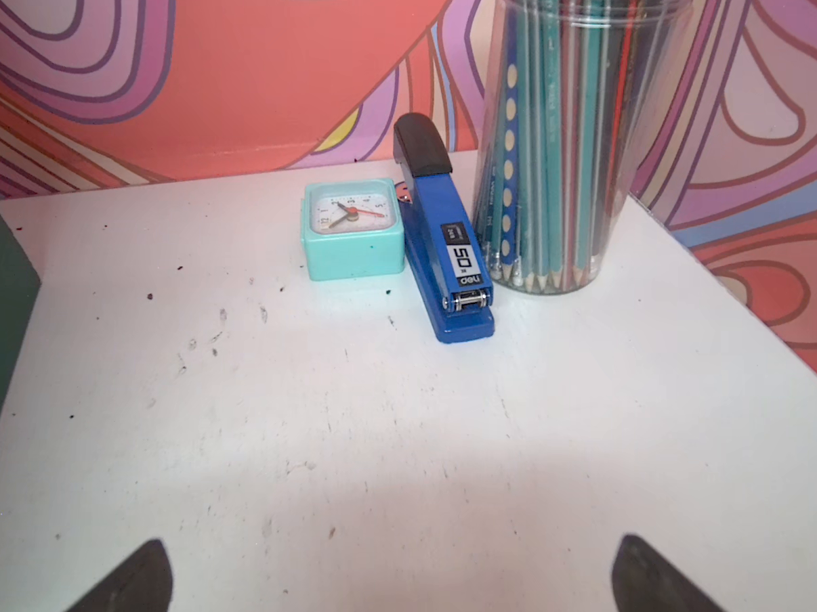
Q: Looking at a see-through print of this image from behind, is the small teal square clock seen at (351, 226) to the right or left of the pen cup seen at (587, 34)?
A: Right
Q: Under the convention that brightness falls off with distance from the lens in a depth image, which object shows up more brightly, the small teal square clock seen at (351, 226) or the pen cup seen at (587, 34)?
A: The pen cup
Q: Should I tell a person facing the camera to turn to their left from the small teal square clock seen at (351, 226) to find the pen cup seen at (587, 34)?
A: Yes
